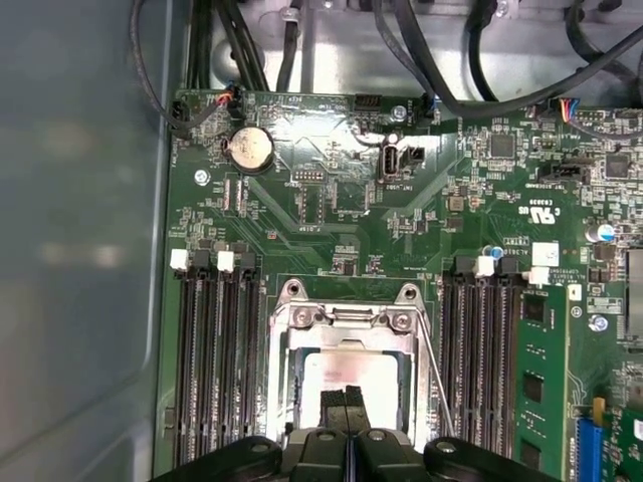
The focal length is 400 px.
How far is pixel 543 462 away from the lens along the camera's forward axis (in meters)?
0.17

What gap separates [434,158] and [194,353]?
149 mm

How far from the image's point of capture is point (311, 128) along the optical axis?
19.5 cm

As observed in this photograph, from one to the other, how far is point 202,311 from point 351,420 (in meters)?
0.09

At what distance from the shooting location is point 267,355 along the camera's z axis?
18.7 cm

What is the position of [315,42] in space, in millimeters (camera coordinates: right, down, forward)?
(-2, -108, 211)

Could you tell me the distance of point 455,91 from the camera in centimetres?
21.1

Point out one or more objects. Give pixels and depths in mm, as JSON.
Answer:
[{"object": "cpu cover", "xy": [347, 323], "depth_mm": 184}, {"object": "case wall", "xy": [81, 252], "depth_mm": 129}]

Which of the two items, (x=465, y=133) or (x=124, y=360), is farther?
(x=465, y=133)

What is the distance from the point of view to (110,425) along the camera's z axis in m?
0.15

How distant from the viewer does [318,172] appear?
0.635ft

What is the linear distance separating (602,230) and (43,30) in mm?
228

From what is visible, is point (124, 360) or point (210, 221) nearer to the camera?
point (124, 360)

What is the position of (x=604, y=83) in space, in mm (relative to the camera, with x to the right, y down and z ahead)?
(151, -86, 209)

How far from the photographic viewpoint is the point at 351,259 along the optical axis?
19.2 centimetres

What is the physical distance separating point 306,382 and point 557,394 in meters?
0.10

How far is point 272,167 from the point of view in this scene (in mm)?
193

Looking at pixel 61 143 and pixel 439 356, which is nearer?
pixel 61 143
